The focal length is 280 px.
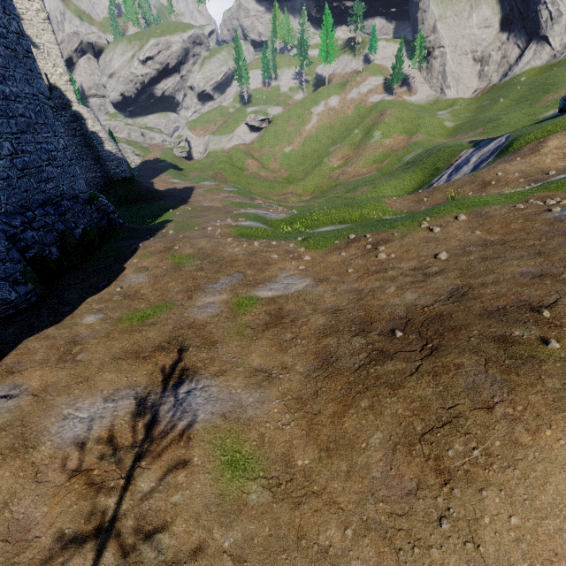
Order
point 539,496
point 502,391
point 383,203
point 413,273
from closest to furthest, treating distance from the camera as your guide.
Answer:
point 539,496
point 502,391
point 413,273
point 383,203

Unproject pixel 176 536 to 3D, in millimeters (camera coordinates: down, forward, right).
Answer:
(3830, 4277, -1611)

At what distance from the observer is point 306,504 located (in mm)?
4375

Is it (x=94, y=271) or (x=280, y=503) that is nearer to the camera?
(x=280, y=503)

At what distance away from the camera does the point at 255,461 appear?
499cm

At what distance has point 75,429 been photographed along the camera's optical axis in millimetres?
5652

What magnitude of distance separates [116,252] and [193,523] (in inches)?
513

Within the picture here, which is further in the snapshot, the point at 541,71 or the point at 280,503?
the point at 541,71

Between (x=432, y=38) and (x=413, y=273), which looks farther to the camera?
(x=432, y=38)

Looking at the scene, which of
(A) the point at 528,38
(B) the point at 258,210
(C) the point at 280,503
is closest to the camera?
(C) the point at 280,503

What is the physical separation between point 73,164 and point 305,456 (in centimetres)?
1997

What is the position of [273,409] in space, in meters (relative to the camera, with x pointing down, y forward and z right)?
(2.58, 5.76, -0.19)

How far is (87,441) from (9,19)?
19.1 meters

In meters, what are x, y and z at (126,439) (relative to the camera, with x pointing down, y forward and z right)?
(3.05, 5.52, -3.06)

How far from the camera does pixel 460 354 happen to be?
4.88 m

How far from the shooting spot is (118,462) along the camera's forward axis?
16.9 feet

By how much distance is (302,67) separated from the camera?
7969cm

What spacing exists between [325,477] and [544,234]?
8661 millimetres

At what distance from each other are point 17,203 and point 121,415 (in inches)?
447

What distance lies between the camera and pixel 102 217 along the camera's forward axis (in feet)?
59.4

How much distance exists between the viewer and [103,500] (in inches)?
185

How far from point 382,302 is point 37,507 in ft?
25.9

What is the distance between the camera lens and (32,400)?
629cm
